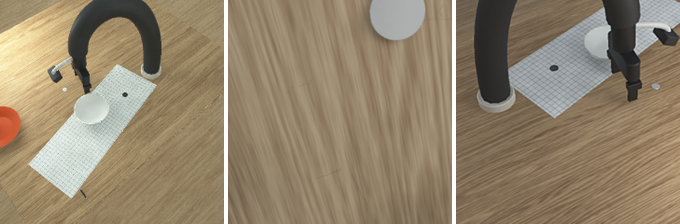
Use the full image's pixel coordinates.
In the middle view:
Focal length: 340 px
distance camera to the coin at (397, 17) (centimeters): 12
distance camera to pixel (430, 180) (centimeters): 15
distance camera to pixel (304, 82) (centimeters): 13
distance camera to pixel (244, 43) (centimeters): 13
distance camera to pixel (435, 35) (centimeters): 12
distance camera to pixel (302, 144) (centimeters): 14
